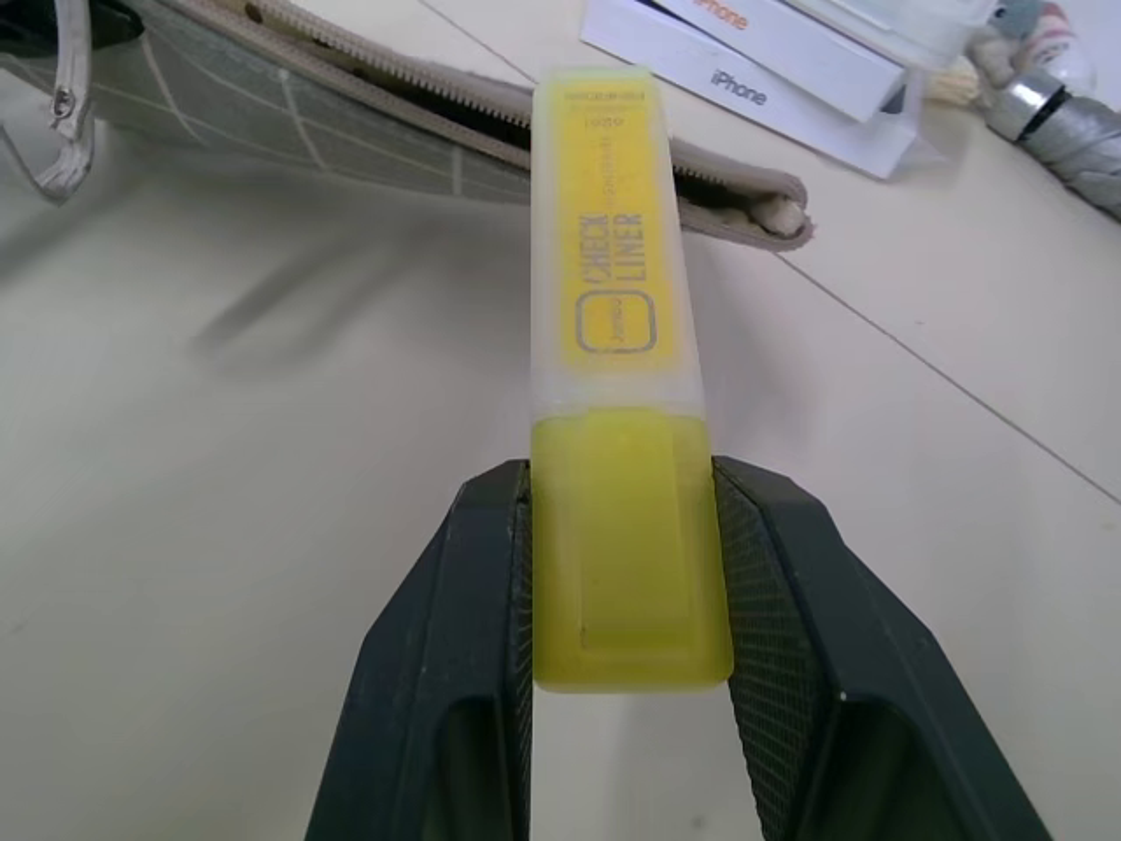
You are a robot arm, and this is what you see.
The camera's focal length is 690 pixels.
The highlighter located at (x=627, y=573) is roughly 0.024m across.
